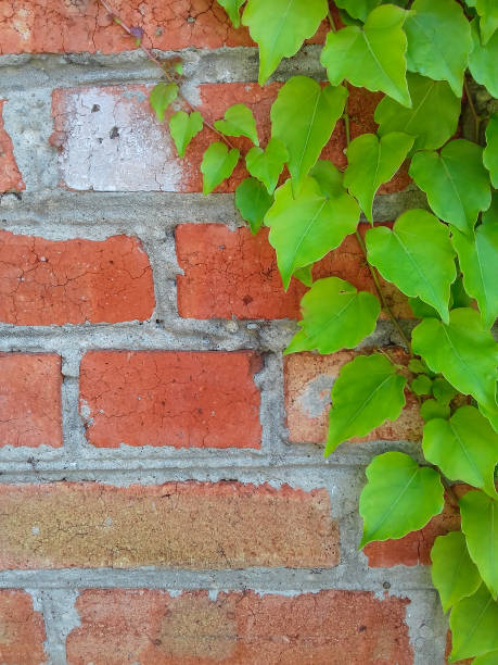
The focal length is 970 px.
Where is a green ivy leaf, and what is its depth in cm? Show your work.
Position in the image: (309, 223)
Edge pixels: (277, 261), (341, 175)
Apparent size = √((341 - 277)² + (261 - 175)²) = 107 px
True size ≈ 7.1 cm
Depth = focal length · true size / apparent size = 970 · 7.1 / 107 = 64.4 cm
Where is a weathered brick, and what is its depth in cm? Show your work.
Position in the image: (149, 141)
Edge pixels: (54, 141), (373, 128)
Apparent size = √((373 - 54)² + (141 - 128)²) = 319 px
True size ≈ 22.5 cm
Depth = focal length · true size / apparent size = 970 · 22.5 / 319 = 68.4 cm
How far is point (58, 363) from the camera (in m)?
0.72
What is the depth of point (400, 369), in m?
0.70
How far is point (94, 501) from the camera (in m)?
0.73
